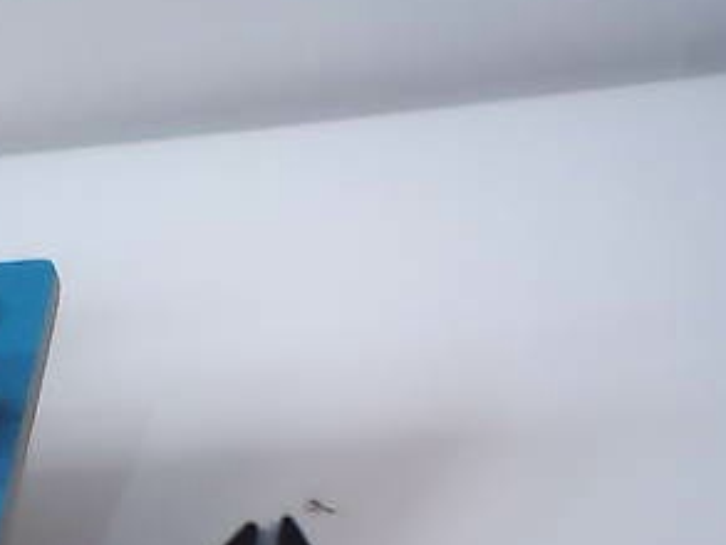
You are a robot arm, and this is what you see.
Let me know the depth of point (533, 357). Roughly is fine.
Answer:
About 36 cm.
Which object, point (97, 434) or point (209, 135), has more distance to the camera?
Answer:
It's point (209, 135).
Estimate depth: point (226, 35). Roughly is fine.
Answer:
58 cm or so.
